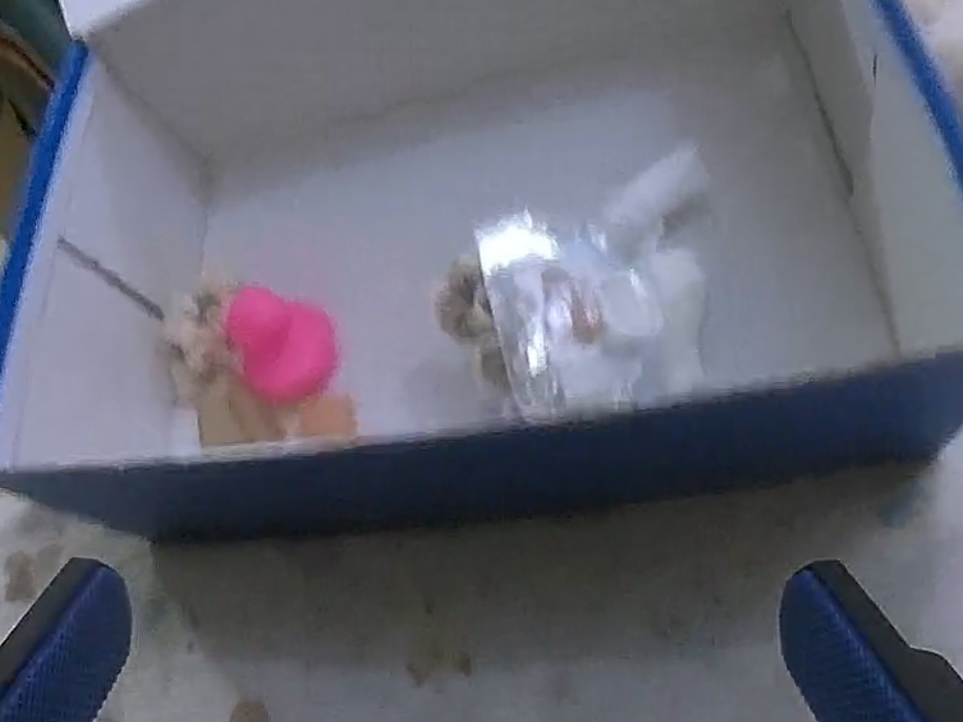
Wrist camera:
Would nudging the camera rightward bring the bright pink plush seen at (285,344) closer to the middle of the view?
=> No.
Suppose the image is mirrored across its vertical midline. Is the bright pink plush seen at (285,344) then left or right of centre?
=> Right.
